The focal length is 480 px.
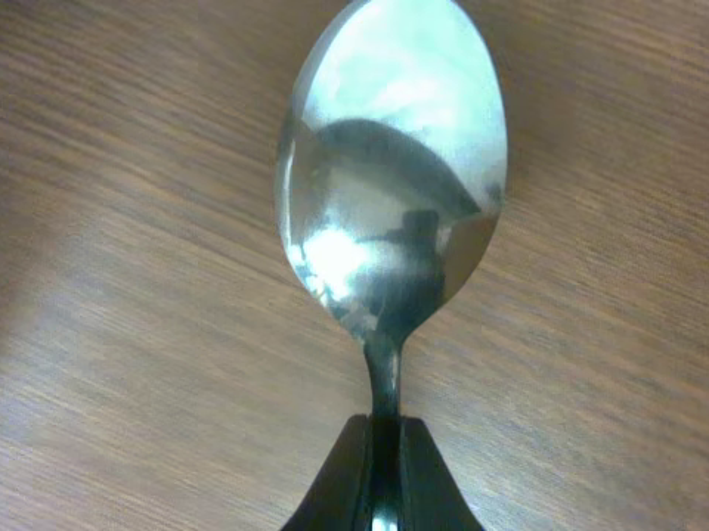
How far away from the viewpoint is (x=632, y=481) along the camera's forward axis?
0.476 ft

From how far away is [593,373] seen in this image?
146 mm

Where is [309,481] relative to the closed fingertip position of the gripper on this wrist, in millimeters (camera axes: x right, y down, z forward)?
(-20, 36, 63)

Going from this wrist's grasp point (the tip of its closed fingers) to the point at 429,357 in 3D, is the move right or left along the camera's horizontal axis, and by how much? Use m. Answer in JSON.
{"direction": "right", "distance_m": 0.018}

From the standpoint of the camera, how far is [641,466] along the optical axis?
0.475ft

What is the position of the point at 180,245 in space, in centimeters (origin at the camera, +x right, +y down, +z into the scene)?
(-5.6, -0.7, 16.0)

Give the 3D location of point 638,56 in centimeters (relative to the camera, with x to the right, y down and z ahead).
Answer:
(8.8, -6.4, 14.1)

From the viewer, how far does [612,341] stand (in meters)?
0.145

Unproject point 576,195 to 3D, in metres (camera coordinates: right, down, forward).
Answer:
(0.069, -0.022, 0.145)

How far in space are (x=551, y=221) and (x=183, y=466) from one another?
14.4 centimetres

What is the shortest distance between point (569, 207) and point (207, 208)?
115mm

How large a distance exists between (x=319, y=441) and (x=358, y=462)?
89 mm

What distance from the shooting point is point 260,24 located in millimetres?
154

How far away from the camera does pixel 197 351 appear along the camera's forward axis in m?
0.160

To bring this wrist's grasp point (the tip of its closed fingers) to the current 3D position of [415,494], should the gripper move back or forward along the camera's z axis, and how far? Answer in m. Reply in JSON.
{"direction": "back", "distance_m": 0.032}

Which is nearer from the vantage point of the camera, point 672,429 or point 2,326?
point 672,429

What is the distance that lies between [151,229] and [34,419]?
77 mm

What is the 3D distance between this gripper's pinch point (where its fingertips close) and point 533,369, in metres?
0.073

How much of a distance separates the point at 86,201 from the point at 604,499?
0.636ft

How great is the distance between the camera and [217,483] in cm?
16.1

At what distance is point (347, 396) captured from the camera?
0.155 metres

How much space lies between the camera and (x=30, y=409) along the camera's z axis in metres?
0.168

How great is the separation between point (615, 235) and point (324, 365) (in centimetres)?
10.0
